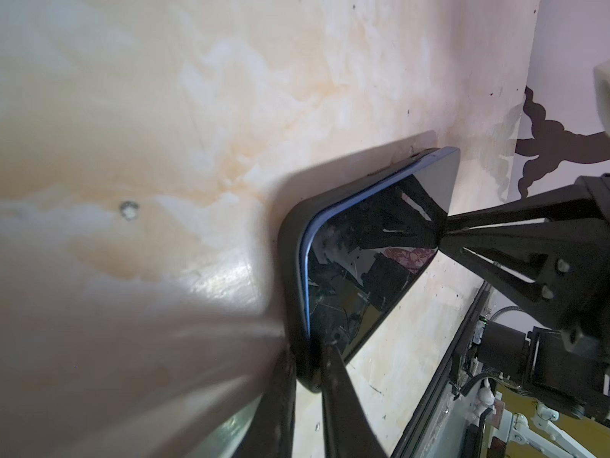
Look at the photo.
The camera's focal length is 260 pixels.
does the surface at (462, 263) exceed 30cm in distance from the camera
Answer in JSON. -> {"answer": false}
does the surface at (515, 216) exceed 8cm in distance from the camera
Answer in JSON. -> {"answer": true}
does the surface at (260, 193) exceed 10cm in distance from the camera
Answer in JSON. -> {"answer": false}
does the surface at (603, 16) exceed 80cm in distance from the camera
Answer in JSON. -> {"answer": false}
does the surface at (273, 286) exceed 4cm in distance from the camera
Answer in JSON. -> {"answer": true}
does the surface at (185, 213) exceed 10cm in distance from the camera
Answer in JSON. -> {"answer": false}
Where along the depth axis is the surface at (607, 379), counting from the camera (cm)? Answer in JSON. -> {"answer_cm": 29.7}
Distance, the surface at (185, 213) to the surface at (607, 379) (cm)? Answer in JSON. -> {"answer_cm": 47.3}
